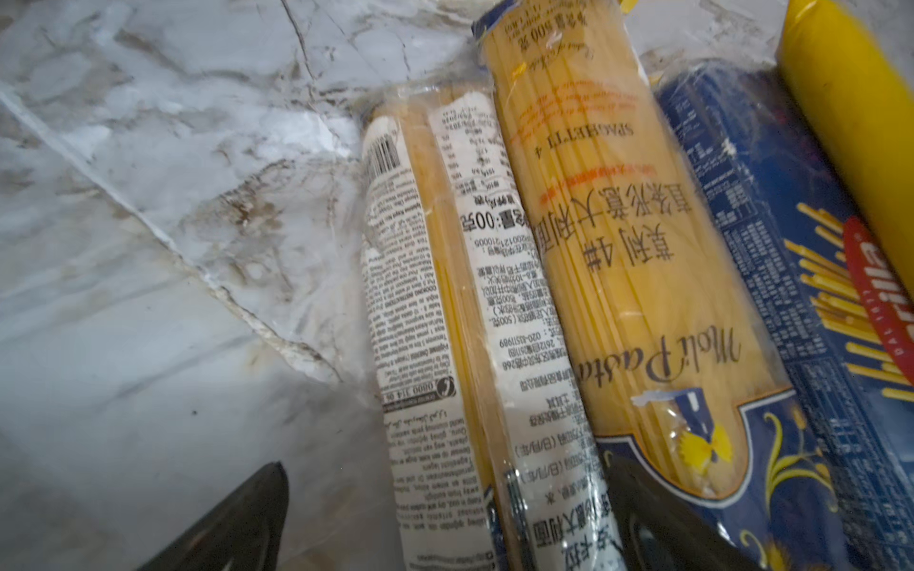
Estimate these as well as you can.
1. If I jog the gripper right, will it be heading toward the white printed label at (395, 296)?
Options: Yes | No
No
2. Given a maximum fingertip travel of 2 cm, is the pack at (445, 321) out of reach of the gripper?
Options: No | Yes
Yes
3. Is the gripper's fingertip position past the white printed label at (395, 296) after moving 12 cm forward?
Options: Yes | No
Yes
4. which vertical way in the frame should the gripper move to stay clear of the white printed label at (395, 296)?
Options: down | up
down
